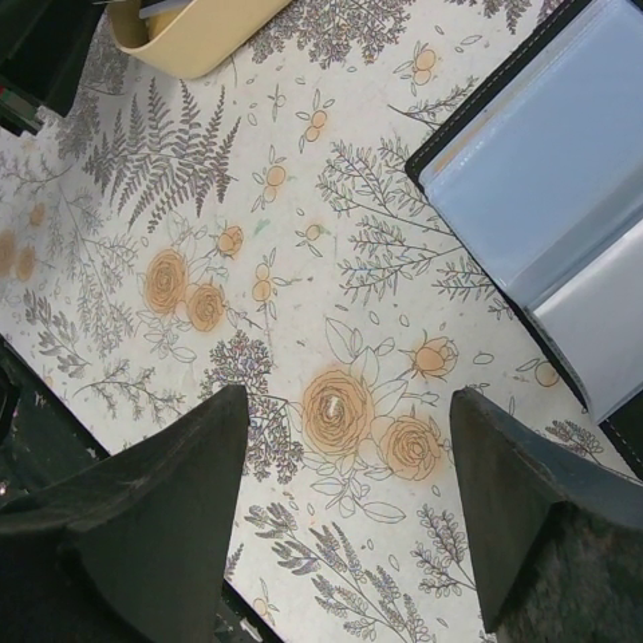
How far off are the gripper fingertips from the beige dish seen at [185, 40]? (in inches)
About 9.9 in.
